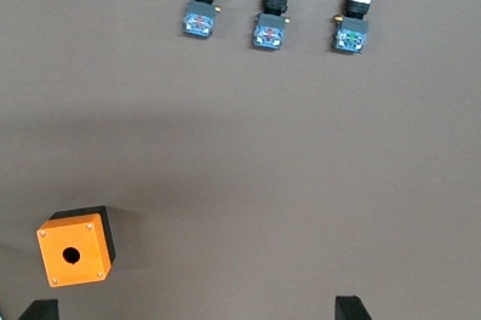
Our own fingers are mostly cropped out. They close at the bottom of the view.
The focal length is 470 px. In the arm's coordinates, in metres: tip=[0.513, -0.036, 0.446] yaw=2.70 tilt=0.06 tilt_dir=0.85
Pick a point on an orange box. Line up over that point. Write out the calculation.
Orange box: pixel (75, 236)
Going straight down, the gripper lands at: (222, 121)
Error right in the picture ≈ -0.180 m
Error up in the picture ≈ -0.132 m
Picture right, in the arm's axes = (cos(yaw), sin(yaw)) = (cos(2.70), sin(2.70)) = (-0.904, 0.427)
Picture up, in the arm's axes = (-sin(yaw), cos(yaw)) = (-0.427, -0.904)
Move = error right · picture right + error up · picture up = -0.180 · (-0.904, 0.427) + (-0.132) · (-0.427, -0.904) = (0.219, 0.042) m
Target = tip + move = (0.513, -0.036) + (0.219, 0.042) = (0.732, 0.006) m
Distance to move = √(0.219² + 0.042²) = 0.223 m
Already lined up (within 0.02 m)? 0.223 ≥ 0.02, so no
